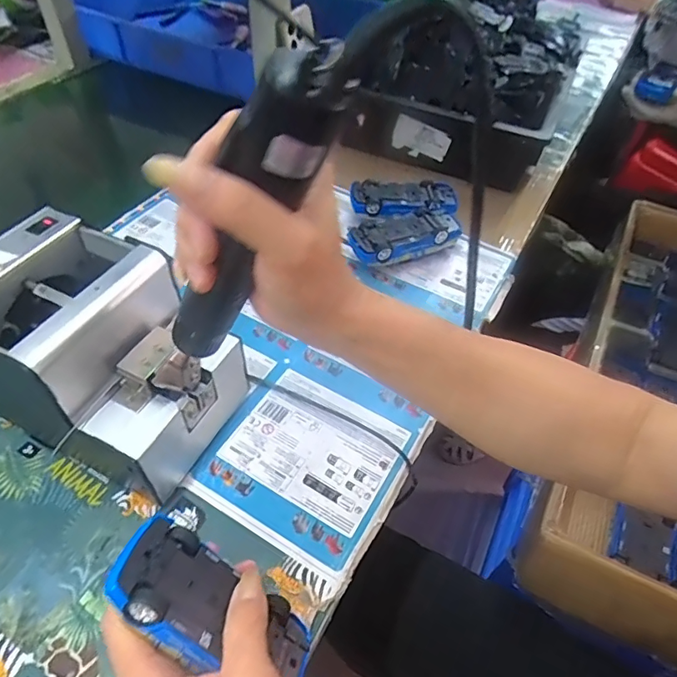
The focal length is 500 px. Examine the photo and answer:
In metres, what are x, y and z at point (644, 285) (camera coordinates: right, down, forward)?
(0.444, -0.077, 0.720)

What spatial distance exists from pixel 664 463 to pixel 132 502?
37.6 centimetres

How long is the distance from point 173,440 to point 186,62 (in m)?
0.802

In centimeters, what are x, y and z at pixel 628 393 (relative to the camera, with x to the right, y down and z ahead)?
(19.9, 3.8, 34.2)

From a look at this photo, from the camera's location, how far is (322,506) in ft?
1.304

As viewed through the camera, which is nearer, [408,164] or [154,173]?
[154,173]

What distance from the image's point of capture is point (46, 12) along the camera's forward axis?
878mm

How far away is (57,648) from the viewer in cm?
32.9

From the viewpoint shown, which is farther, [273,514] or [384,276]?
[384,276]

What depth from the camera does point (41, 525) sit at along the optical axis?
1.245 feet

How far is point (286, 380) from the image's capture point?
0.471 meters

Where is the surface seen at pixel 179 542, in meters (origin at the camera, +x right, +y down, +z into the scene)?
(-0.093, 0.119, 0.290)

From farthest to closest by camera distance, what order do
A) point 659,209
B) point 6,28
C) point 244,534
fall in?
point 6,28, point 659,209, point 244,534

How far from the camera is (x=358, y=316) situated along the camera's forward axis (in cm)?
27.4

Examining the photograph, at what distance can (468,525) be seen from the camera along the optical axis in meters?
1.107

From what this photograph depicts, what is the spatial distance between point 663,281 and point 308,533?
0.635 m

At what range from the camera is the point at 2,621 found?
0.337 metres

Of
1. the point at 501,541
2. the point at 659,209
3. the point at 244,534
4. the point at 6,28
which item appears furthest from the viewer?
the point at 6,28

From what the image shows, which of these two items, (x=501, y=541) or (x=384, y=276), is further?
(x=501, y=541)

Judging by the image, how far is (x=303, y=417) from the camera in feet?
1.476

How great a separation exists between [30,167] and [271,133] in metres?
1.170

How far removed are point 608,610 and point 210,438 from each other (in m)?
0.385

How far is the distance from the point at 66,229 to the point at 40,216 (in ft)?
0.116
